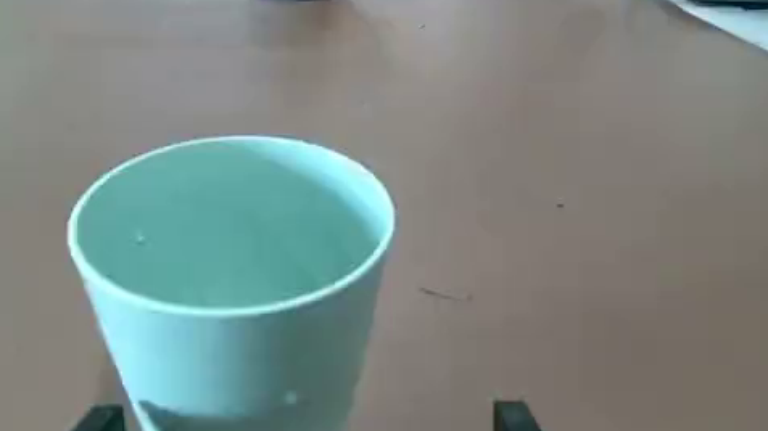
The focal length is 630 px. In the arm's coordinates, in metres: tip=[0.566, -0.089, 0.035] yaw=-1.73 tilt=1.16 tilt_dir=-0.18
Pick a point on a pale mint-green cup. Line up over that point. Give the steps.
Pale mint-green cup: pixel (232, 320)
Spot straight below the gripper: (315, 422)
Error right in the picture ~ -0.016 m
Error up in the picture ~ -0.017 m (measured parallel to the ground, though from here the point appears above the landing spot)
Picture right, in the arm's axes = (cos(yaw), sin(yaw)) = (cos(-1.73), sin(-1.73)) = (-0.159, -0.987)
Picture up, in the arm's axes = (-sin(yaw), cos(yaw)) = (0.987, -0.159)
Move = error right * picture right + error up * picture up = -0.016 * (-0.159, -0.987) + (-0.017) * (0.987, -0.159) = (-0.014, 0.018) m
Target = tip + move = (0.566, -0.089) + (-0.014, 0.018) = (0.552, -0.071) m
Length of the move = sqrt((-0.014)**2 + 0.018**2) = 0.023 m
Already lined up (within 0.02 m)? 0.023 >= 0.02, so no
